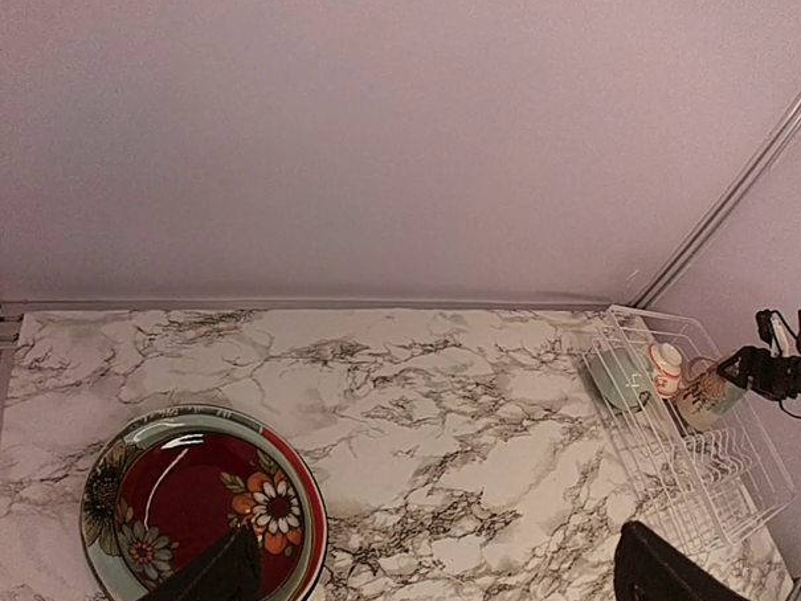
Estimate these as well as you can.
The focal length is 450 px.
Out of reach or not: with a 750 mm straight-line reach from the fingertips, is the flower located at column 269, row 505 out of reach?
(1) No
(2) Yes
1
which way should the dark red flowered plate located at column 189, row 473 move sideways to be horizontally centered in the image? select one please.
(1) right
(2) left
1
